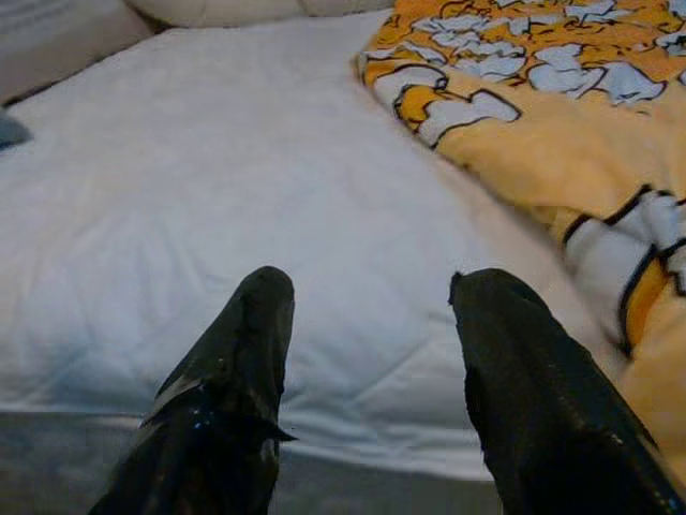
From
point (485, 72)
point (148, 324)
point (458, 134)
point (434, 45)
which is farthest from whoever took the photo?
point (434, 45)

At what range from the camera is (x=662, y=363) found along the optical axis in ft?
0.834

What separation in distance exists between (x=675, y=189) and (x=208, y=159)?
18.97 inches

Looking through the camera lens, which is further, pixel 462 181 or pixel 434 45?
pixel 434 45

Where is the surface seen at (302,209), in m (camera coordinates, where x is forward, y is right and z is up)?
(0.434, -0.037, 0.046)

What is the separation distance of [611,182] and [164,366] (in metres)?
0.362

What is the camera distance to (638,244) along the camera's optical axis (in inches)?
11.26

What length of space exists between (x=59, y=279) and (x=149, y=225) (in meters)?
0.093

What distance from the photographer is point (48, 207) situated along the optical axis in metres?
0.491

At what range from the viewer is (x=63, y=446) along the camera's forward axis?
0.405 metres

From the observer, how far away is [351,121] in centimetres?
58.9

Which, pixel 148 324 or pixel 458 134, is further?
pixel 458 134

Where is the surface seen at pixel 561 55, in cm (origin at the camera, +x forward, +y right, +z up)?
(69.0, 35.7, 32.3)

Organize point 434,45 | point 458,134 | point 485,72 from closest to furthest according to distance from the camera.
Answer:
1. point 458,134
2. point 485,72
3. point 434,45

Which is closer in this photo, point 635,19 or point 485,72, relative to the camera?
point 485,72

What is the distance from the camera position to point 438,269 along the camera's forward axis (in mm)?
352

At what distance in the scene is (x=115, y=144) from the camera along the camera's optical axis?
0.615 meters

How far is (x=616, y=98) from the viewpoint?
0.529m

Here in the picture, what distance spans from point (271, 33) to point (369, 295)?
3.011 feet

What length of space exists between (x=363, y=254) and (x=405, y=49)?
0.569 m

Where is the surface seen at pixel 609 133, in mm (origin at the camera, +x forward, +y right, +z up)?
(380, 240, 109)

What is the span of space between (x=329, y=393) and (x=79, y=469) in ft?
0.956

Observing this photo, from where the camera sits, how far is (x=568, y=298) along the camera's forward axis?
31.4cm
